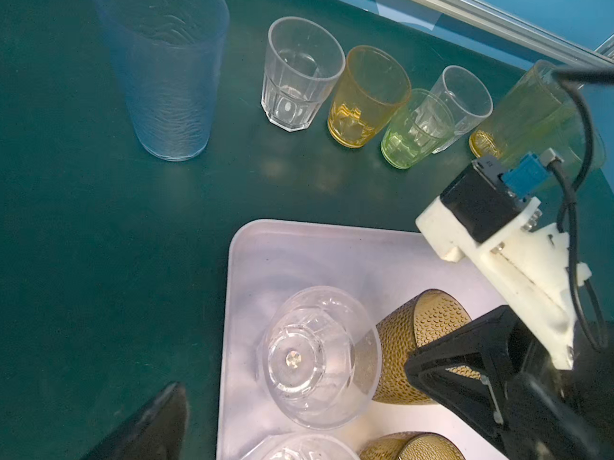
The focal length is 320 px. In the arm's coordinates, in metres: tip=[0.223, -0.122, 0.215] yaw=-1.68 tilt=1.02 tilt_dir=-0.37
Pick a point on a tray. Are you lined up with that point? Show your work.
Tray: pixel (382, 266)
Going straight down, the gripper lands at: (243, 395)
Error right in the image ≈ 0.134 m
Error up in the image ≈ 0.117 m
Image right, in the arm's axes = (cos(yaw), sin(yaw)) = (cos(-1.68), sin(-1.68)) = (-0.109, -0.994)
Image up, in the arm's axes = (-sin(yaw), cos(yaw)) = (0.994, -0.109)
Move = error right * image right + error up * image up = 0.134 * (-0.109, -0.994) + 0.117 * (0.994, -0.109) = (0.102, -0.146) m
Goal = tip + move = (0.223, -0.122) + (0.102, -0.146) = (0.325, -0.268) m
Length of the move = sqrt(0.102^2 + (-0.146)^2) = 0.178 m
Lined up (within 0.02 m)? 0.178 >= 0.02, so no
